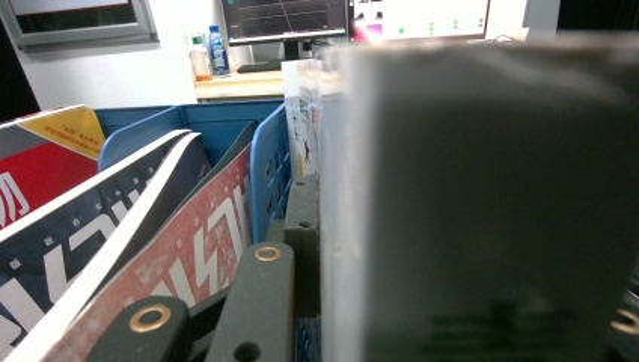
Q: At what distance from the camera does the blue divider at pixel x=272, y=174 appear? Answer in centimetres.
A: approx. 18.0 centimetres
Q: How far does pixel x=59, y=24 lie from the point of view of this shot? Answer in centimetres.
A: approx. 130.8 centimetres
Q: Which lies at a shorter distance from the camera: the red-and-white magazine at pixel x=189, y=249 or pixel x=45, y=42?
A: the red-and-white magazine at pixel x=189, y=249
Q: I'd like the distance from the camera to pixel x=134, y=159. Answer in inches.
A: approx. 7.0 inches
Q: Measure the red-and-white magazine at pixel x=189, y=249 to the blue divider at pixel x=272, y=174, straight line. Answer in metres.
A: approx. 0.075 metres
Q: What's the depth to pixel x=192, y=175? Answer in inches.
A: approx. 7.3 inches
